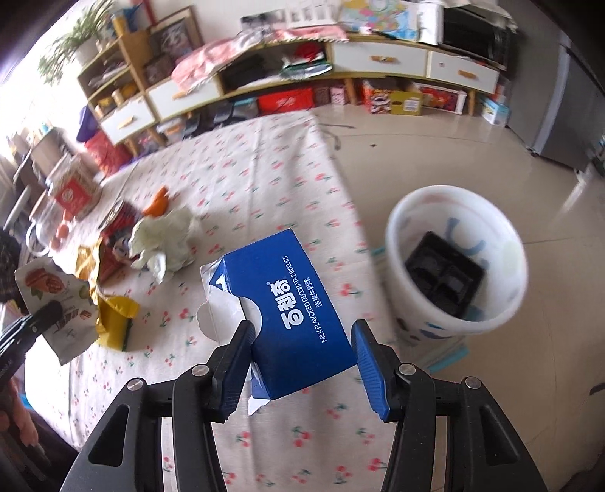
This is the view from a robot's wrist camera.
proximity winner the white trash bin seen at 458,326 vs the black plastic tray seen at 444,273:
the white trash bin
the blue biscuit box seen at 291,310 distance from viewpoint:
4.5 inches
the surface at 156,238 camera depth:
7.4 inches
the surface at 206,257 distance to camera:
9.1 inches
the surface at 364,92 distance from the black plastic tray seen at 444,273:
41.3 inches
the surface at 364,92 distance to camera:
34.8 inches
